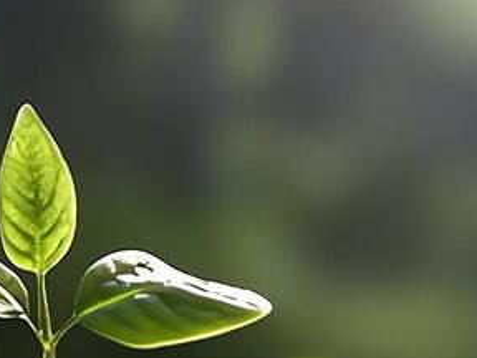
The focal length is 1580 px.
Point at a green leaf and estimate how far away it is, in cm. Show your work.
Pixel: (159, 302)
Opposite edges: (78, 294), (269, 312)
Apparent size = sqrt((269 - 78)**2 + (312 - 294)**2) = 192 px
Actual size ~ 4.5 cm
Distance from the camera = focal length * actual size / apparent size = 1580 * 4.5 / 192 = 37.0 cm
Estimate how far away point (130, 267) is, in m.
0.386
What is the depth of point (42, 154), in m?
0.389
